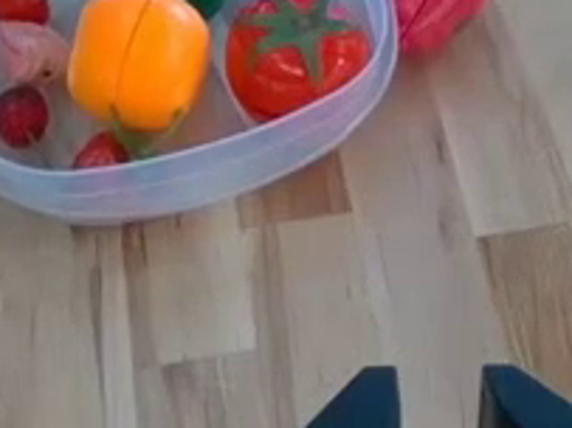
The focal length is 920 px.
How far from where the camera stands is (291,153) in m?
0.34

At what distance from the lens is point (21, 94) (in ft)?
1.21

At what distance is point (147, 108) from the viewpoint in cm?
33.9

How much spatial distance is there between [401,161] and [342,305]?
6.9cm

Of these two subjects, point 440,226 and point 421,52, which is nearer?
point 440,226

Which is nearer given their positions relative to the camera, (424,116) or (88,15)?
(88,15)

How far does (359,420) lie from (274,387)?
0.801 ft

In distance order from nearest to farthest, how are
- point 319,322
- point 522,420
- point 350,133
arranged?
point 522,420, point 319,322, point 350,133

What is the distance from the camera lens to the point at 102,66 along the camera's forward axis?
33.7cm

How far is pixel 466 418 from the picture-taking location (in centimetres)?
31.9

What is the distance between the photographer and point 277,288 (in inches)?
13.65

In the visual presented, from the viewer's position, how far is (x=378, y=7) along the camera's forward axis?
360mm

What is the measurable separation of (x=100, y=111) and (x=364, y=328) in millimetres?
126

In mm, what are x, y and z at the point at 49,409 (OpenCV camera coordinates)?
(-82, 69, 326)

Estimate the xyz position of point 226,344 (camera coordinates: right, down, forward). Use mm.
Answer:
(-21, 48, 336)

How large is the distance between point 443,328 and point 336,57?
0.352ft

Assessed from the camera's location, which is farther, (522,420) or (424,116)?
(424,116)

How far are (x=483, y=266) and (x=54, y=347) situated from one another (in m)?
0.16

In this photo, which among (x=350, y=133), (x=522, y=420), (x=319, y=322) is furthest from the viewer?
(x=350, y=133)

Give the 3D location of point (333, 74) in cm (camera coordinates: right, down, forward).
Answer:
(1.8, -5.1, 33.7)

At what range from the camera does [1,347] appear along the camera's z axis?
338mm

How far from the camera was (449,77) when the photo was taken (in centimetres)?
39.4

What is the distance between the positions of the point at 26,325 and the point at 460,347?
159 millimetres
